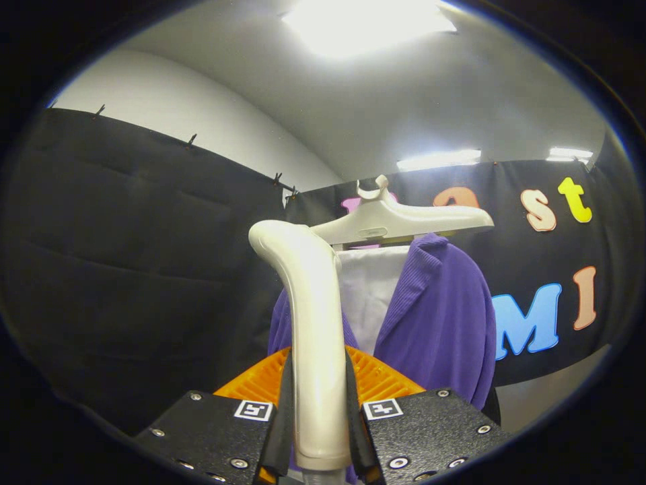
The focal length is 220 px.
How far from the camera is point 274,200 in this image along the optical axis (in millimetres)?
1271

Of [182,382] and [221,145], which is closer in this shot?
[182,382]

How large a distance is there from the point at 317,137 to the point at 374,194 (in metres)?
2.48

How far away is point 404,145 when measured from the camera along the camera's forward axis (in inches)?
94.20

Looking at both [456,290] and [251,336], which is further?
[251,336]

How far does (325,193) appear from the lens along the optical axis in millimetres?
1172

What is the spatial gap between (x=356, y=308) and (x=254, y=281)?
2.373 feet

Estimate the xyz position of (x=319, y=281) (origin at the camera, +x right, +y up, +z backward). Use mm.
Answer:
(-2, -28, -135)

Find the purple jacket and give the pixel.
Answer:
[441, 322]

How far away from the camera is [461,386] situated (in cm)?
17.3

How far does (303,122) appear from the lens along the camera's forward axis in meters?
2.18

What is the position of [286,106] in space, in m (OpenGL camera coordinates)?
(-0.370, 1.670, -1.912)

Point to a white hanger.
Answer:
[404, 218]

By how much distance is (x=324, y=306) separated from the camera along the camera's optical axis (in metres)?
0.12

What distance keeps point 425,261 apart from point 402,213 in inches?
4.67

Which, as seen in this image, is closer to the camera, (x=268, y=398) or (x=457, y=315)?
(x=268, y=398)

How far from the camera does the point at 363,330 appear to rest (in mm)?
287

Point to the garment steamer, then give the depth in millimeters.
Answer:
(311,316), 118 millimeters

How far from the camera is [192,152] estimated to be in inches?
34.82

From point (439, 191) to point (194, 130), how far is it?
1.65 m
